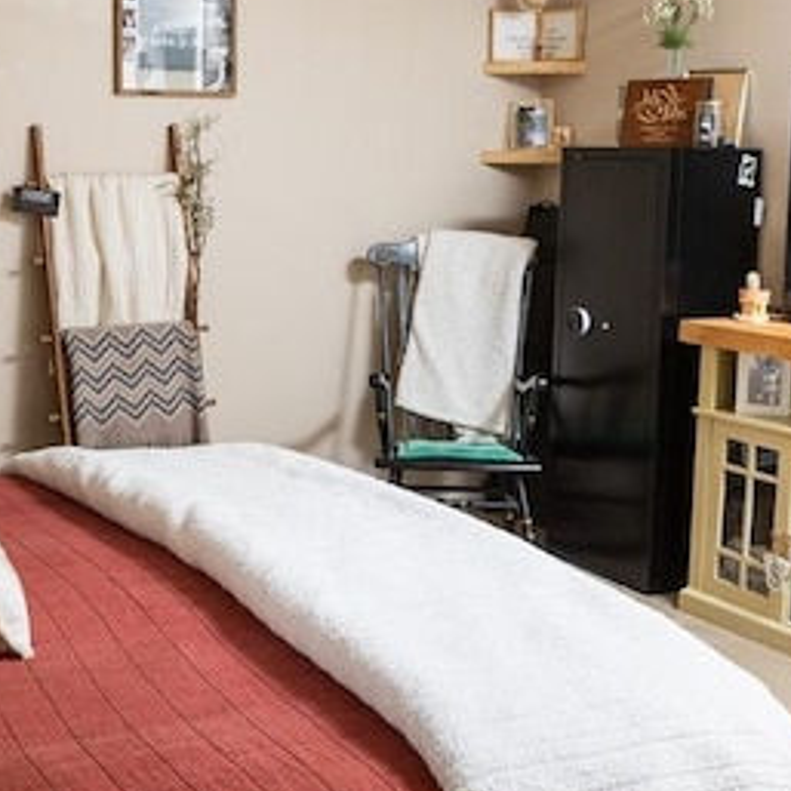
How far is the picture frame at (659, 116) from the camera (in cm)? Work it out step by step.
Opposite edges: (622, 98), (711, 98)
True size ≈ 29.2 cm
Apparent size = 711 - 622 = 89 px
Focal length ≈ 1390 px
Depth = focal length × true size / apparent size = 1390 × 29.2 / 89 = 456.0 cm
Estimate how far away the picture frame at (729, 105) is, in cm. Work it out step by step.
Opposite edges: (725, 67), (725, 144)
True size ≈ 24.9 cm
Apparent size = 144 - 67 = 77 px
Depth = focal length × true size / apparent size = 1390 × 24.9 / 77 = 449.5 cm
